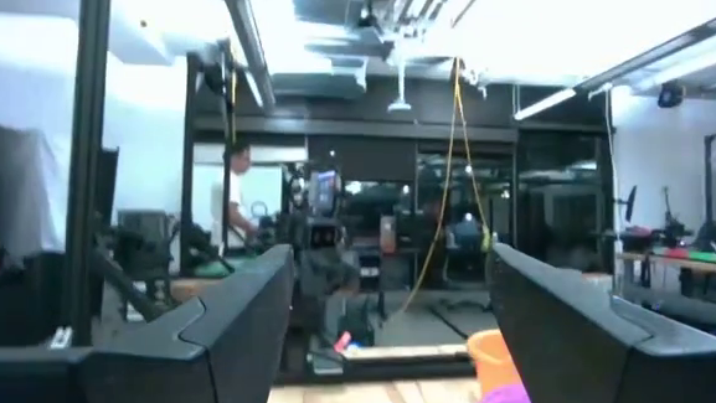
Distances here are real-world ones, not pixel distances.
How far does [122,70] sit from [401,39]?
8.844 ft

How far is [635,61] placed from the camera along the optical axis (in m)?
3.685

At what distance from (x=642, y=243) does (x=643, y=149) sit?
46.10 inches

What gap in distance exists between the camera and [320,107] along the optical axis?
15.652 feet

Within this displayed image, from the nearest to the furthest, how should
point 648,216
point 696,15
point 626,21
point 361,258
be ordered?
point 361,258, point 696,15, point 626,21, point 648,216

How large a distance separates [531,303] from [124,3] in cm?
406.8

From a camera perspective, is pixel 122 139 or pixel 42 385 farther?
pixel 122 139

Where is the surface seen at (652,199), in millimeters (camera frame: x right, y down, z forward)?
(2861, -25, 3868)

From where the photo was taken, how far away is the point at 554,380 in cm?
7.9

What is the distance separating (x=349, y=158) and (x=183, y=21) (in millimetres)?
2164

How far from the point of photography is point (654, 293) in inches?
128.30

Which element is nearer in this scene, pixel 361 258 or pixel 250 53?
pixel 361 258

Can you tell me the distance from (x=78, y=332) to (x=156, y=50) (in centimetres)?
380.6

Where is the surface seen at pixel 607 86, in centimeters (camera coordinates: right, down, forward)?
(262.2, -121.4, 418.0)

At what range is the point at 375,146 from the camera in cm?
477.9

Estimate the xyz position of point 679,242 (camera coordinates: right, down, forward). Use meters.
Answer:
(2.563, 0.326, 3.167)

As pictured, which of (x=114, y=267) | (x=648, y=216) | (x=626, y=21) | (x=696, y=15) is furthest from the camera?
(x=648, y=216)

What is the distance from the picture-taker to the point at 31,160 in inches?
121.64

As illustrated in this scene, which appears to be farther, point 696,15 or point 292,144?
point 292,144

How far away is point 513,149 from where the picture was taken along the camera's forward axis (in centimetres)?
491.3

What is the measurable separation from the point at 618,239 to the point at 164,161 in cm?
413.7

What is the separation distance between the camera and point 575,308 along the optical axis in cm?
7.2

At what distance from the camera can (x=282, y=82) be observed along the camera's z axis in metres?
4.571
